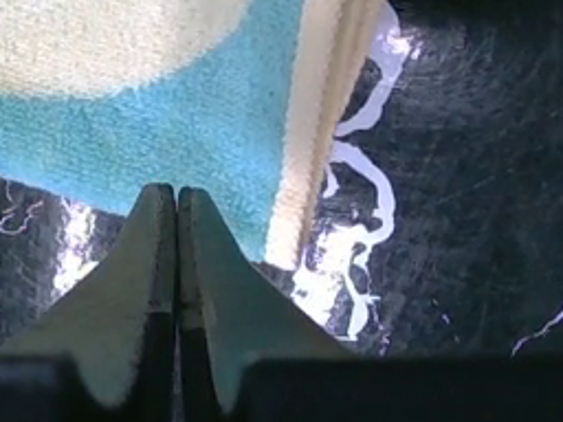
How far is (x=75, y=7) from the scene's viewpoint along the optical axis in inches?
6.01

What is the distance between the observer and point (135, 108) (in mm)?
162

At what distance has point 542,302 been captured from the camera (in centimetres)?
20.0

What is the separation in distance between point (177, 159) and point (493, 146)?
0.064 m

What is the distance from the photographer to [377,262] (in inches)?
8.05

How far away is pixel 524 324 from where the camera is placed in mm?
205

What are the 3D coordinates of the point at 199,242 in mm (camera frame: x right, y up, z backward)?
(-11, -4, -116)

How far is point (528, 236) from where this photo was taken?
190 millimetres

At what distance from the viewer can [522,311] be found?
203 millimetres

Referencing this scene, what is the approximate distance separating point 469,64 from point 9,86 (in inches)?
3.55

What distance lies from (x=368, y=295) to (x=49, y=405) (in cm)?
17.8

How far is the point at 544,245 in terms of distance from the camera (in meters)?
0.190

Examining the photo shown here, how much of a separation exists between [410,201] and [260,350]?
0.114 m

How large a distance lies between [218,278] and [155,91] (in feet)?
0.215

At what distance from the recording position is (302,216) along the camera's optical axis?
0.537ft

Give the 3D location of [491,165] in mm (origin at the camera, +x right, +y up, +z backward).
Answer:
(42, 10, -181)

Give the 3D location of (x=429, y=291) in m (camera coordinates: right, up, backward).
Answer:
(0.033, -0.018, -0.206)

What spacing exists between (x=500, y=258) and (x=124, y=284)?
0.115m
